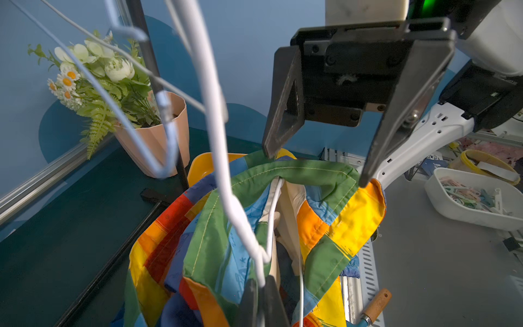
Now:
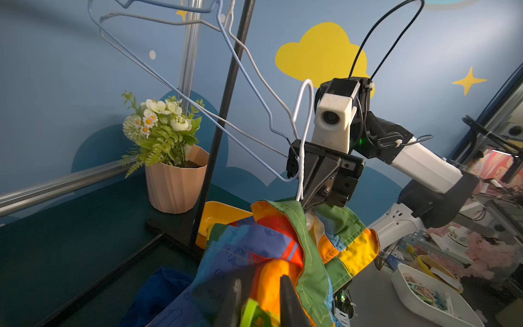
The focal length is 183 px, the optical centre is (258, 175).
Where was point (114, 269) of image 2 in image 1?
[121, 247]
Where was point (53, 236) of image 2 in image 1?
[57, 229]
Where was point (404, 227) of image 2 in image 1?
[447, 136]
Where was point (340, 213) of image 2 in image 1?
moved
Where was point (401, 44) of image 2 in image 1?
out of view
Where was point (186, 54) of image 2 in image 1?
out of view
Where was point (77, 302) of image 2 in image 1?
[95, 283]
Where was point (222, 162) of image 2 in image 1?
hidden
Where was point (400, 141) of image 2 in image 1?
out of view
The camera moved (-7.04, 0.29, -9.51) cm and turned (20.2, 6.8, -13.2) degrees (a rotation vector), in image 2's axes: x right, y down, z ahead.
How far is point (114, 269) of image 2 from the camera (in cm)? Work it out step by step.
Same point in image 1: (121, 247)
Lens distortion: small, but non-square pixels can throw off triangulation
Estimated depth ~ 39.3 cm
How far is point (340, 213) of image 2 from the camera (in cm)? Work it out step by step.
Same point in image 1: it moved, so can't triangulate
Estimated depth ~ 27.0 cm
